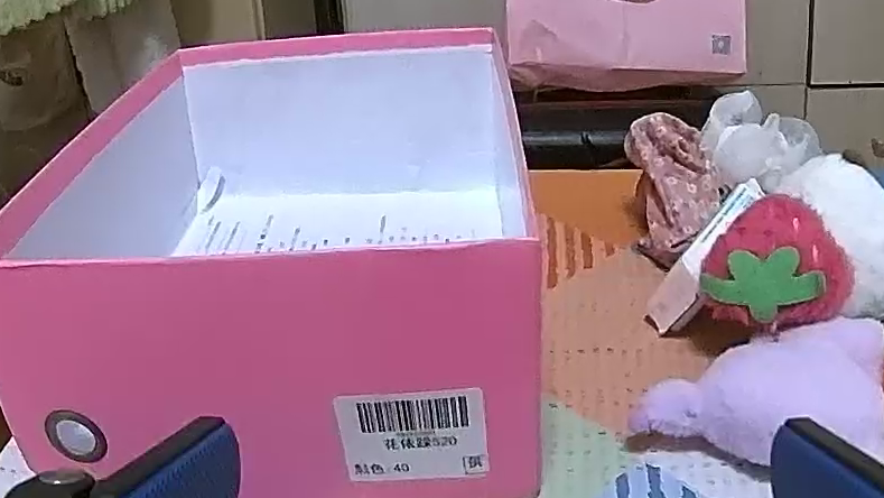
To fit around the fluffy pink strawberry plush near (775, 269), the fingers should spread 6.1 cm.
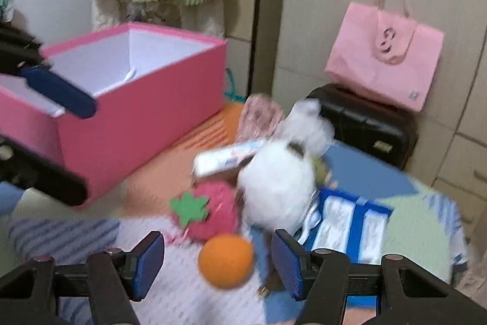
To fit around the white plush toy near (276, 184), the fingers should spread 6.7 cm.
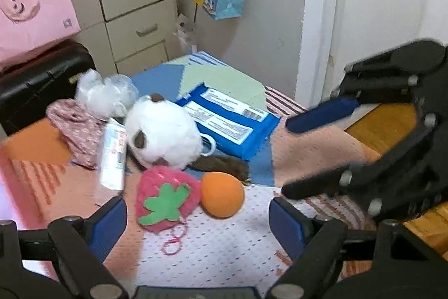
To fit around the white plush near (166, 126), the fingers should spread 7.5 cm.
